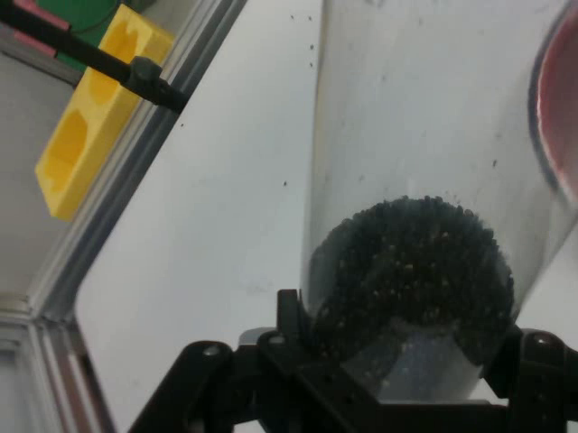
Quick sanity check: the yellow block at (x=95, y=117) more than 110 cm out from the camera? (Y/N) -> N.
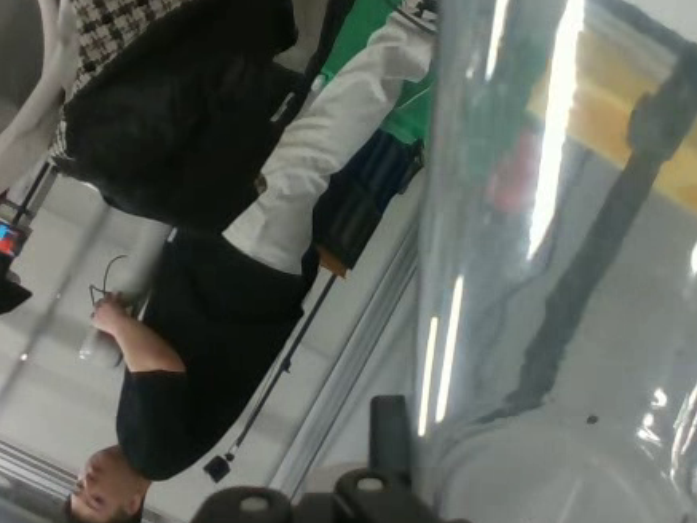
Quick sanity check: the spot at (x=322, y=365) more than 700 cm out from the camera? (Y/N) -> N.
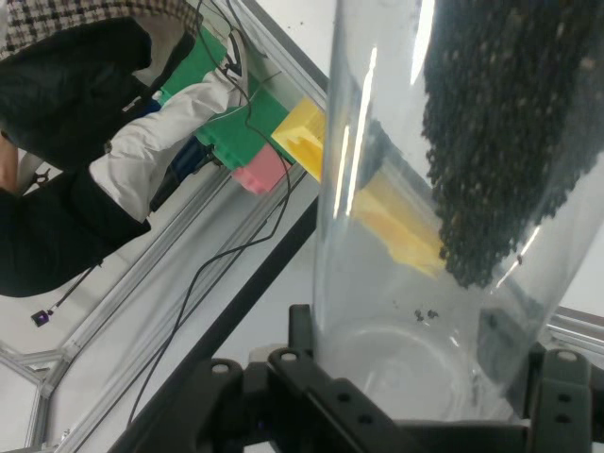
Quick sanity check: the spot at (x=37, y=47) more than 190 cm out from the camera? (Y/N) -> N.
